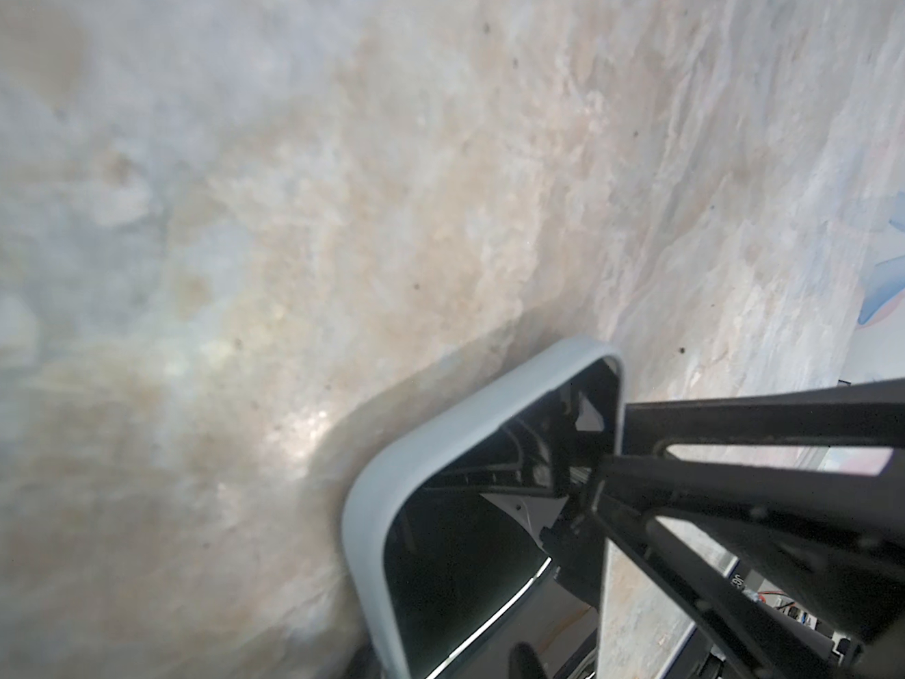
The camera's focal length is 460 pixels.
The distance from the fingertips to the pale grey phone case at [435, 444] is 4.7 cm.
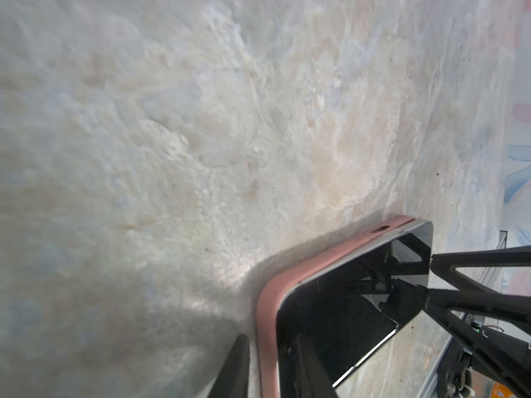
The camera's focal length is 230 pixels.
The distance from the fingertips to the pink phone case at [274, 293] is 1.9 cm.
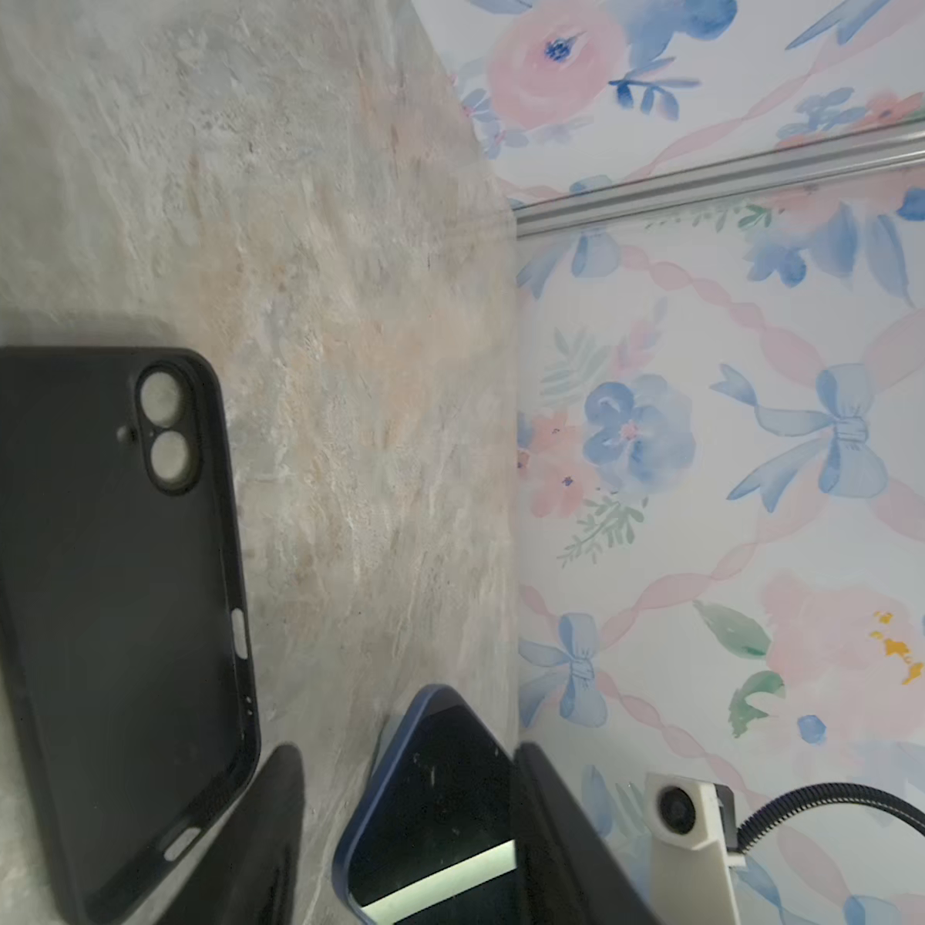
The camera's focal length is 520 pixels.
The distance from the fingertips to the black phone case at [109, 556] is 10.9 cm.
